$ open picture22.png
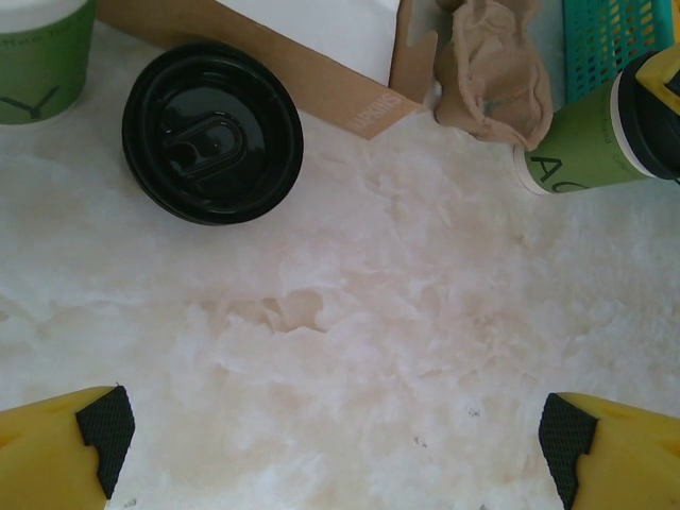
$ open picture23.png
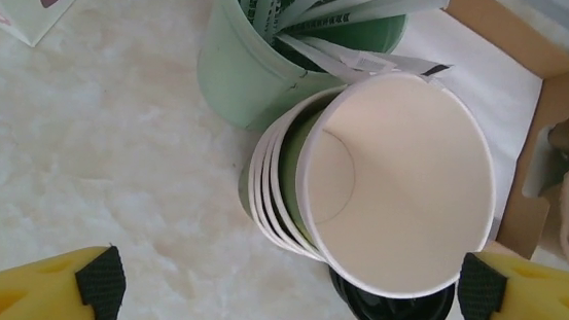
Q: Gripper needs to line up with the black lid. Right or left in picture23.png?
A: right
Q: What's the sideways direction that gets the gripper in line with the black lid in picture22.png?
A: left
